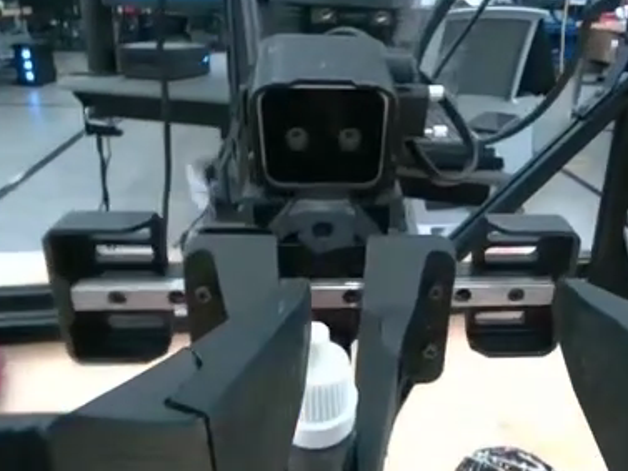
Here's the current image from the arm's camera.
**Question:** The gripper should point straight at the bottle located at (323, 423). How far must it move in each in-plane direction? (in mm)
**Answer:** left 23 mm, down 30 mm

